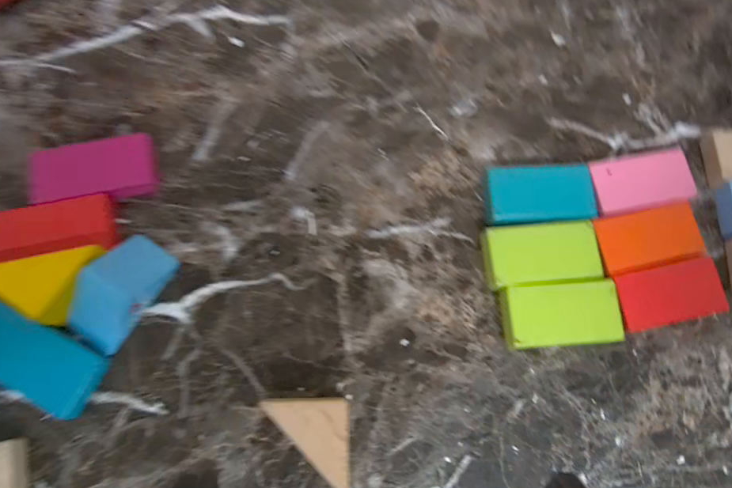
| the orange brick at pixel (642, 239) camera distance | 296 mm |
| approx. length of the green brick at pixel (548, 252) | 65 mm |
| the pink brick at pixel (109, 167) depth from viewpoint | 284 mm |
